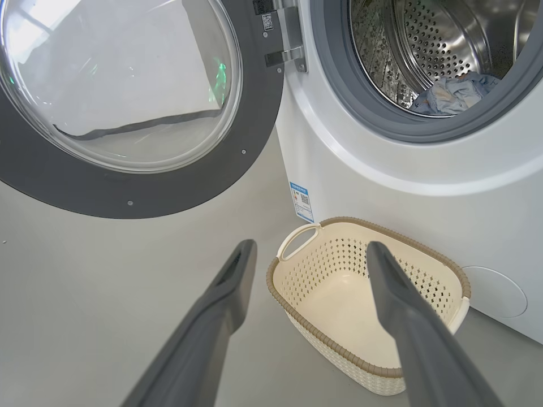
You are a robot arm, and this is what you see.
The estimated depth of pixel (292,230) from the camera is 0.711 metres.
Pixel (131,78) has a depth from the camera of 0.365 metres.
In this image, the depth of pixel (496,143) is roughly 0.299 metres.
The camera is separated from pixel (522,372) by 0.343 metres.
The camera sees pixel (107,74) at a depth of 0.352 metres.
Measured in 3D, the distance from pixel (189,226) to pixel (22,181) is 0.463 metres.
The estimated depth of pixel (189,226) from the camera is 0.822 metres.
From where the picture was taken, pixel (22,181) is about 0.378 metres away.
